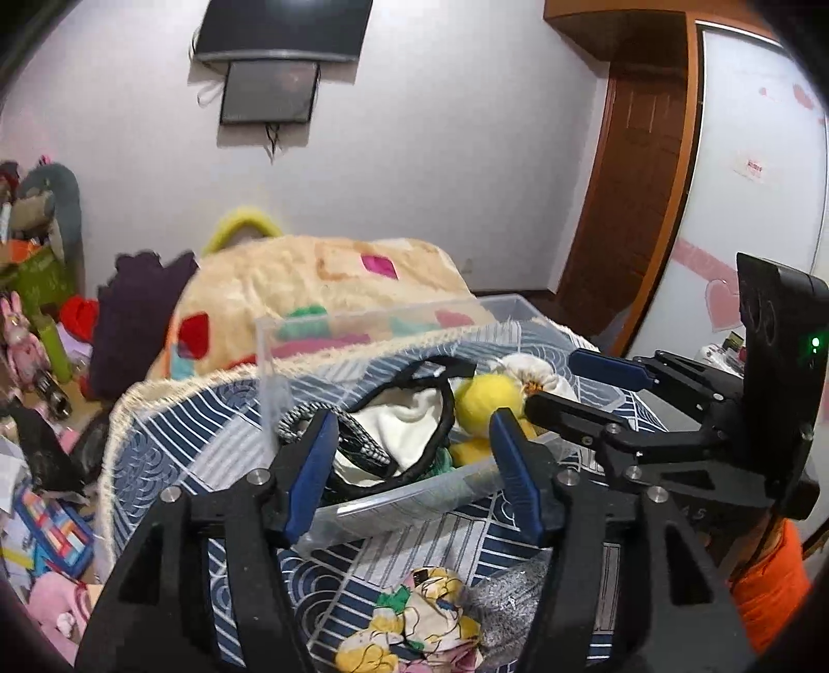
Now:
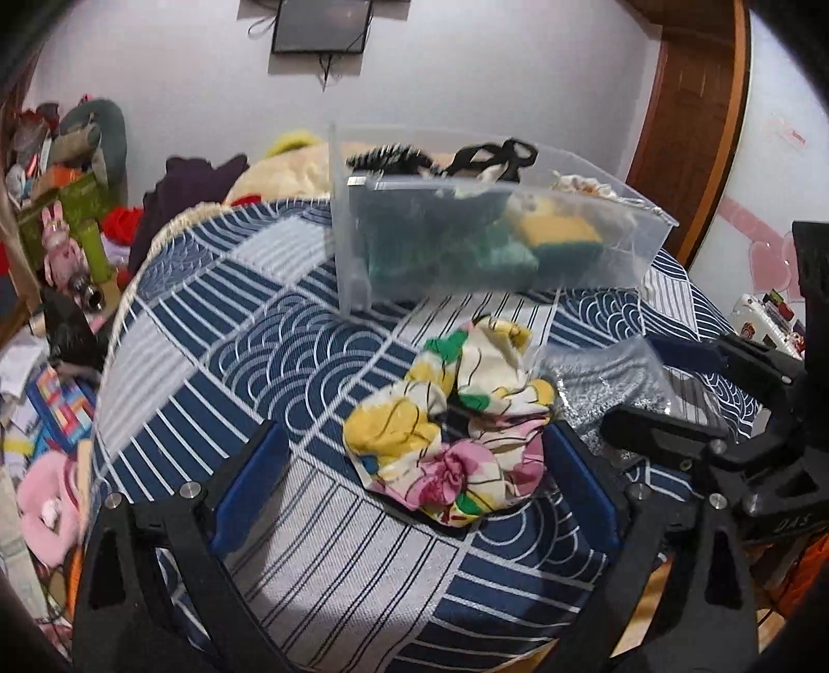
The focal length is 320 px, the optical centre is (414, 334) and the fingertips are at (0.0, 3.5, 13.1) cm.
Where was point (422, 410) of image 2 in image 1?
[384, 648]
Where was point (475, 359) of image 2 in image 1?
[415, 617]
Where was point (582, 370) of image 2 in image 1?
[504, 598]
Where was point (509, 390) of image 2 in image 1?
[439, 634]
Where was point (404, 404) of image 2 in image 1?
[371, 647]
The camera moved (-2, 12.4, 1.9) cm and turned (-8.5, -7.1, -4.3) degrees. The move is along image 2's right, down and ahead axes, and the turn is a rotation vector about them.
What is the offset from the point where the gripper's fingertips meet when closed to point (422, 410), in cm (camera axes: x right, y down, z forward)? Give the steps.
In image 1: (384, 648)
Lens distortion: too large to triangulate
Depth by eye ≈ 11.4 cm
Right of the camera = (x − centre x) × depth / focal length = (422 − 414) × 11.4 / 320 = 0.3 cm
Down from the camera = (y − centre y) × depth / focal length = (410 − 334) × 11.4 / 320 = 2.7 cm
From the fingertips = (right, down, depth) − fingertips = (0.3, 2.7, 11.4) − (0.0, 3.5, 13.1) = (0.3, -0.8, -1.7) cm
Would the fingertips close on that exact spot? maybe
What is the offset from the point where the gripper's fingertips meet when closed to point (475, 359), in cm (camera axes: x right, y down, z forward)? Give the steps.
In image 1: (415, 617)
Lens distortion: too large to triangulate
Depth by eye ≈ 12.1 cm
Right of the camera = (x − centre x) × depth / focal length = (475 − 414) × 12.1 / 320 = 2.3 cm
Down from the camera = (y − centre y) × depth / focal length = (359 − 334) × 12.1 / 320 = 0.9 cm
From the fingertips = (right, down, depth) − fingertips = (2.3, 0.9, 12.1) − (0.0, 3.5, 13.1) = (2.3, -2.6, -1.0) cm
Would the fingertips close on that exact spot? no
